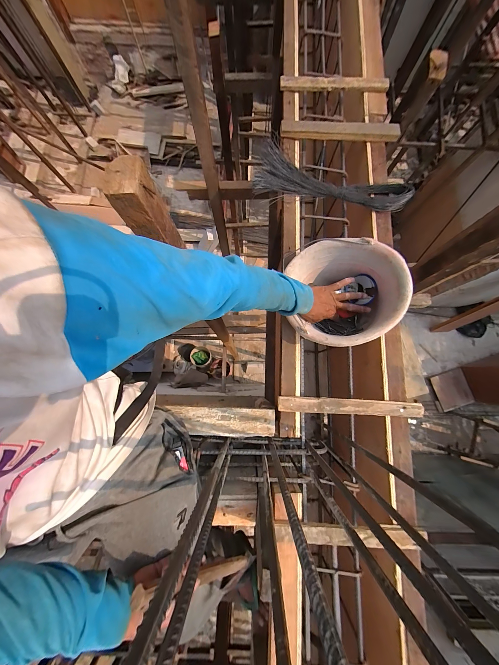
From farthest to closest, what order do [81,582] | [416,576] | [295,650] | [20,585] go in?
[295,650] > [81,582] > [20,585] > [416,576]

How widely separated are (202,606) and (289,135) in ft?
3.793

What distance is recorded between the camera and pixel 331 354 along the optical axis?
0.818 m

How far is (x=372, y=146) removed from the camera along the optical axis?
0.701 m

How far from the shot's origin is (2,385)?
0.163 m

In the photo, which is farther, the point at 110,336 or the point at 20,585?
the point at 20,585

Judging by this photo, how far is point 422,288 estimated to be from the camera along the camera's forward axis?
2.142 ft

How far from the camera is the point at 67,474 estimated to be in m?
0.331

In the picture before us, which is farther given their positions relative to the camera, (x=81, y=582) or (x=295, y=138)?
(x=295, y=138)

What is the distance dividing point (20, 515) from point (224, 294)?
1.237 ft

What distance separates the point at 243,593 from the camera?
0.739m

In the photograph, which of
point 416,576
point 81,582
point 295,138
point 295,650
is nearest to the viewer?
point 416,576

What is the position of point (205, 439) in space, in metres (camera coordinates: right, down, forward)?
(-0.125, 0.303, 0.658)

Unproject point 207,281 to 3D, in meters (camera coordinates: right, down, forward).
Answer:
(-0.055, -0.066, 0.304)

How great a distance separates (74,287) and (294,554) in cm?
63.1

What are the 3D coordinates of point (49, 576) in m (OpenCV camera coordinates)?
(-0.281, 0.343, 0.328)

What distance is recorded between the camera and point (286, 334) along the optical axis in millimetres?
590

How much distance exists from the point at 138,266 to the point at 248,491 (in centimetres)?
54.2

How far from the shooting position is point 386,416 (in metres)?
0.547

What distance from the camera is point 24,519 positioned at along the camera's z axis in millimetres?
301

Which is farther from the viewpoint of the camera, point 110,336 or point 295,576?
point 295,576

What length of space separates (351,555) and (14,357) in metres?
0.773

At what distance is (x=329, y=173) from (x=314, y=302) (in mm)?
600
